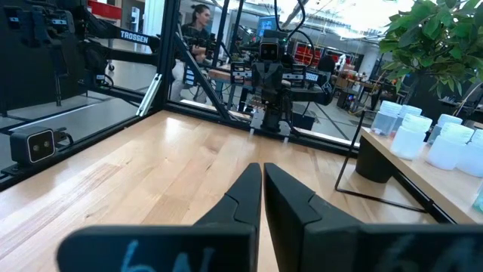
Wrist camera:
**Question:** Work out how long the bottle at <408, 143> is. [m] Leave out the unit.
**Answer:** 0.063

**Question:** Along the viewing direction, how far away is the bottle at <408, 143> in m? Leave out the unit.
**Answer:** 0.339

